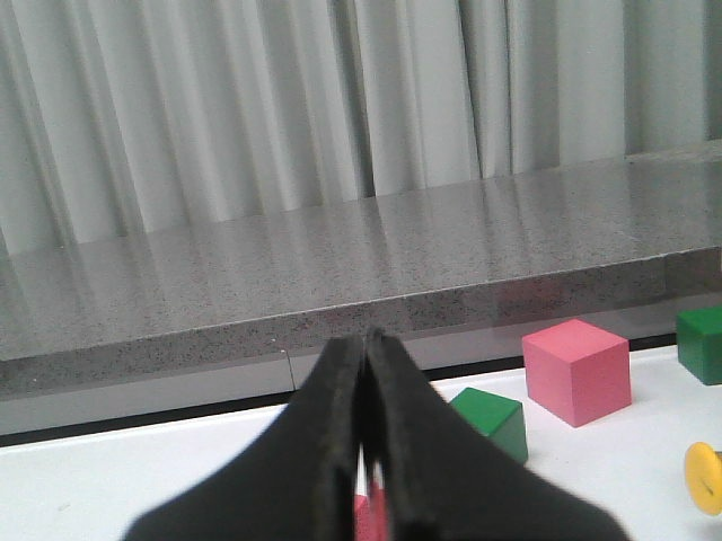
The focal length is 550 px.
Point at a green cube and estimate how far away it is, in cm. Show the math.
Location: (494, 416)
Edges: (465, 389), (524, 437)
Size in the image = √((524 - 465)² + (437 - 389)²) = 76 px
Actual size ≈ 5.5 cm
Depth = focal length · actual size / size in the image = 550 · 5.5 / 76 = 39.8 cm
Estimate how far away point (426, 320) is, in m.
0.538
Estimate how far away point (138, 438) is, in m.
0.546
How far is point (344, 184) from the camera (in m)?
1.149
